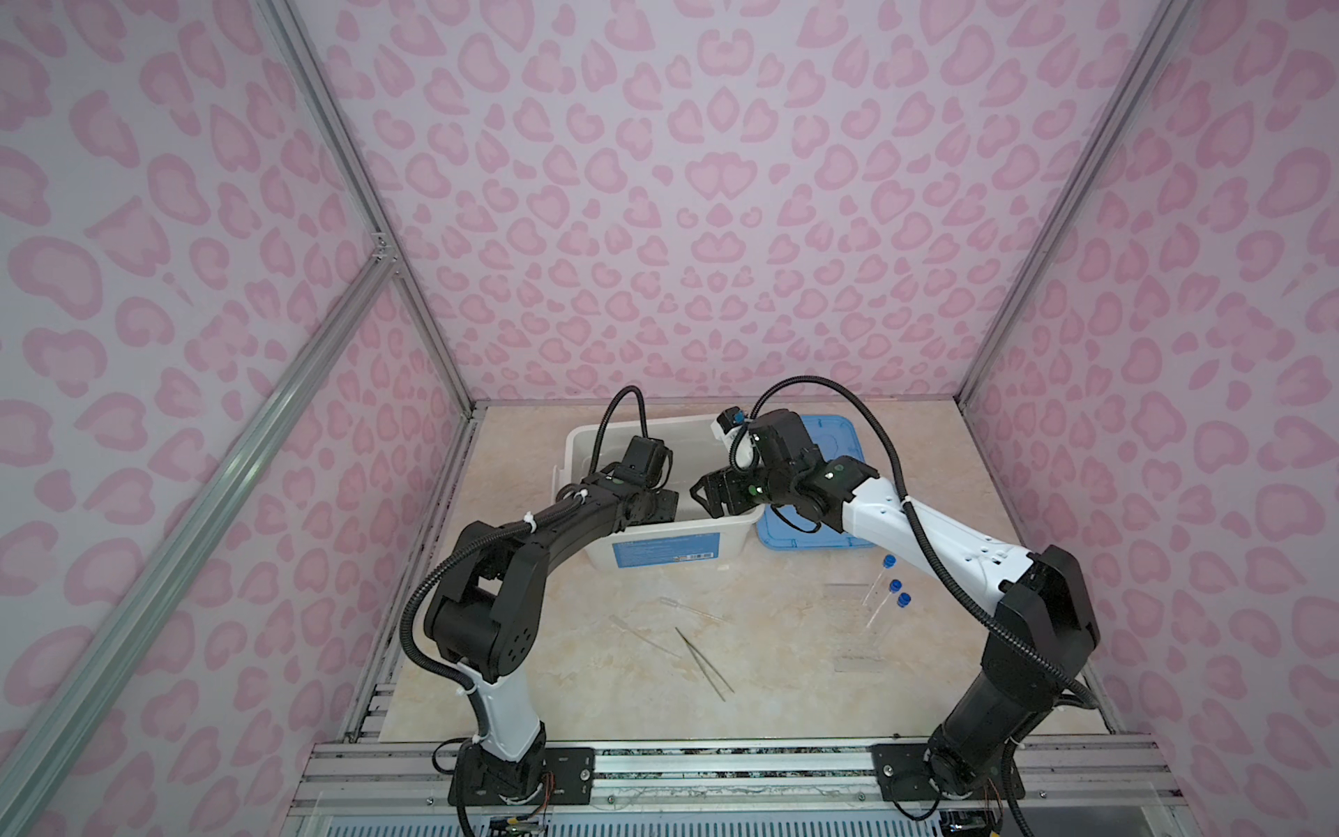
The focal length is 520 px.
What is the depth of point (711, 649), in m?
0.87
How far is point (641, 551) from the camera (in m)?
0.90
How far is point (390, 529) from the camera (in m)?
0.99
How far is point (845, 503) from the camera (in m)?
0.58
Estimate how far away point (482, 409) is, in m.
1.25
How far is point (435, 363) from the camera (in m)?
1.14
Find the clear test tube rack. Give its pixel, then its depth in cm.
(869, 653), 85.8 cm
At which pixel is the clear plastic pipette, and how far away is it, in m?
(665, 600), 0.923 m
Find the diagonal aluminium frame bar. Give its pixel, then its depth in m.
(310, 363), 0.737 m
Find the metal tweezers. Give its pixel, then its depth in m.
(692, 648), 0.868 m
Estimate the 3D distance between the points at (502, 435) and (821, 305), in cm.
75.6
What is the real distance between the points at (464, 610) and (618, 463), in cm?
32.1
